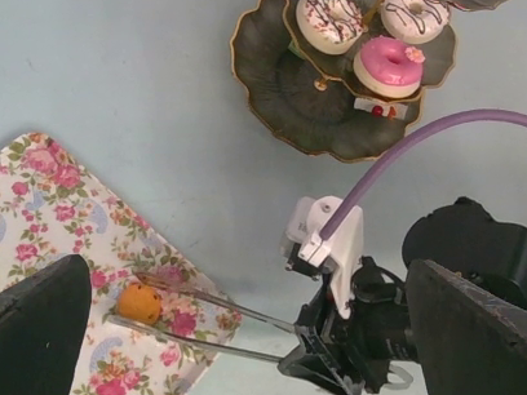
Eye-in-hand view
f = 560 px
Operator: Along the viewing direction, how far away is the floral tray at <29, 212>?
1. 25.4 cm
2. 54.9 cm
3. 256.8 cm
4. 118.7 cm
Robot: 2
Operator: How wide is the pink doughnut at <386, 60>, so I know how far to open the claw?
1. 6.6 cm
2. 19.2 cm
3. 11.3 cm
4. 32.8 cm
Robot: 1
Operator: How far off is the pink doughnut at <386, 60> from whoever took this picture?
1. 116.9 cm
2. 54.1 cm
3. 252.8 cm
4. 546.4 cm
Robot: 2
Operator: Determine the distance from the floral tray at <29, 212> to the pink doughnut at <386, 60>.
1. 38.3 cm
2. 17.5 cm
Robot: 1
